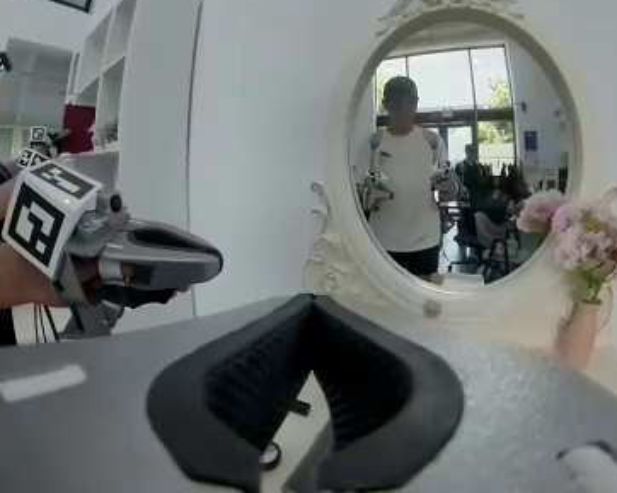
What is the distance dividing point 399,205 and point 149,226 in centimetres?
46.4

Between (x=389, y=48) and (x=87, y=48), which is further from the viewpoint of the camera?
(x=87, y=48)

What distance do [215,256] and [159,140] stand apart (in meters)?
0.767

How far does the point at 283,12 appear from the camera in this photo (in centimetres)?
51.8

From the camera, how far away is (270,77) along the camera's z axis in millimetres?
594

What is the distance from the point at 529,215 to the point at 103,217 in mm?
698

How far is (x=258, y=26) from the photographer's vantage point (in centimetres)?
57.4

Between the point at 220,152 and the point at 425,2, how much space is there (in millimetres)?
699

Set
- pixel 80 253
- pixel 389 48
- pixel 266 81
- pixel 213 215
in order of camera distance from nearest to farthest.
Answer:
1. pixel 80 253
2. pixel 389 48
3. pixel 266 81
4. pixel 213 215

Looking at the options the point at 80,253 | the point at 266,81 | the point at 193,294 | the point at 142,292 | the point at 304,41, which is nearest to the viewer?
the point at 80,253

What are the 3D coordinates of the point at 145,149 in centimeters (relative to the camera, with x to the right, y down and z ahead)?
(-54.3, -29.1, 72.5)

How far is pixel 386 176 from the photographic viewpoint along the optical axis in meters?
0.524

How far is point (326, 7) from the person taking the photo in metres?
0.450

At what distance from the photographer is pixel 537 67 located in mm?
308

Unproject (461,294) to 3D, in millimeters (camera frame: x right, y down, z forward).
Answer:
(301, 108, 488)

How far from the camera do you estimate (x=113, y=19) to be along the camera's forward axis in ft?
2.158

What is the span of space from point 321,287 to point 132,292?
444 millimetres

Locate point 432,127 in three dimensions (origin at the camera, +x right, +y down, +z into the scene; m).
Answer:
(0.263, -0.238, 0.466)

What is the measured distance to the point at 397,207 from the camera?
0.532 m

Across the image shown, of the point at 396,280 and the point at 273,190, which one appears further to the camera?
the point at 273,190

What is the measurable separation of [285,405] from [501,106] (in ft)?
1.903

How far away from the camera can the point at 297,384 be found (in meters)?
0.111

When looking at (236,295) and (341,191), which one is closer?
(341,191)
